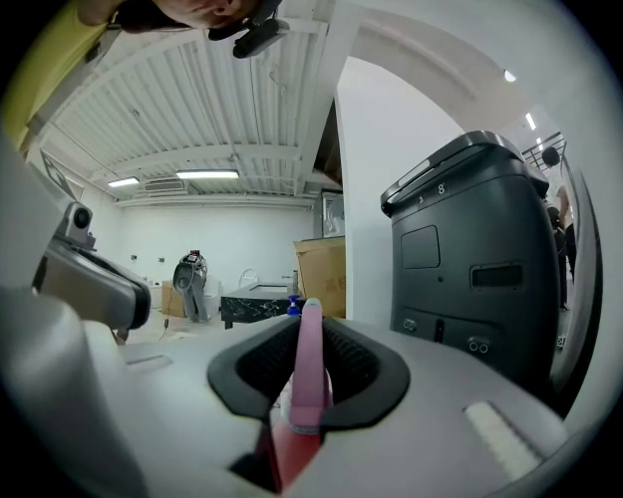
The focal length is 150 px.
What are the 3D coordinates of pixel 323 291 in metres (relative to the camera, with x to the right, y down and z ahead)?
(0.074, 0.264, 0.917)

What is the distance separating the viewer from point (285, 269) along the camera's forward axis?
341.2cm

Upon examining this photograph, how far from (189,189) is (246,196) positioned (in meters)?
1.477

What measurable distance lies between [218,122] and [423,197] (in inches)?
100.33

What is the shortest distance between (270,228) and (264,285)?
2203 millimetres

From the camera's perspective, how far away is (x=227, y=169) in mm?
2146

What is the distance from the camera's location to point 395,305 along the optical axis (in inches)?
20.72

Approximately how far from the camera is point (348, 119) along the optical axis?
89.3 centimetres

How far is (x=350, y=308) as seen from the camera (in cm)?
73.0

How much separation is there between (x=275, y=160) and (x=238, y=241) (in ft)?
6.480

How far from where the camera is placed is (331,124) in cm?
159.0

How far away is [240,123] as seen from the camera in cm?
156.7

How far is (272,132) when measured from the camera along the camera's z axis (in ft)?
5.924

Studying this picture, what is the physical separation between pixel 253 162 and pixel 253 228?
4.912ft

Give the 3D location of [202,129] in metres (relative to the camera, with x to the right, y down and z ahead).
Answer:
(-1.610, -1.748, 1.556)

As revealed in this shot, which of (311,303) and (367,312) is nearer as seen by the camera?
(311,303)

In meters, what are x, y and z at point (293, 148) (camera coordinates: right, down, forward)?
(-0.283, -1.577, 2.087)

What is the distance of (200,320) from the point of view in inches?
83.32

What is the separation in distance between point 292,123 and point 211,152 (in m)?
1.398

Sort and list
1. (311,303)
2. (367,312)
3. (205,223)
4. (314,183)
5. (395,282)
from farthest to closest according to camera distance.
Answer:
(205,223), (314,183), (367,312), (395,282), (311,303)

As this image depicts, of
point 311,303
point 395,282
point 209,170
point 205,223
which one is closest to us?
point 311,303

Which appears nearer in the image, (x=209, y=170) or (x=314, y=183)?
(x=209, y=170)

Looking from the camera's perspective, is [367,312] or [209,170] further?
[209,170]
